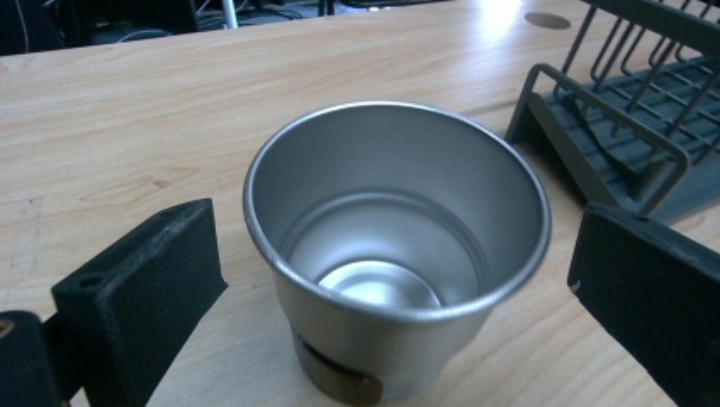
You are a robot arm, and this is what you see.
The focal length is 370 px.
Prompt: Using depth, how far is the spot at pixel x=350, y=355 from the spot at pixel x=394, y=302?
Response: 0.072 metres

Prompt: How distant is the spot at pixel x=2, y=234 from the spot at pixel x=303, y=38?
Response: 0.269 metres

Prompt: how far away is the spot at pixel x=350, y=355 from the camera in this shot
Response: 0.094 metres

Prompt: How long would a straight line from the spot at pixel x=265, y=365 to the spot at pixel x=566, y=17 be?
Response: 0.471 metres

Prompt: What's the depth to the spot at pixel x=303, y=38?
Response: 0.347 metres

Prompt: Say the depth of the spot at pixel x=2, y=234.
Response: 0.182 metres

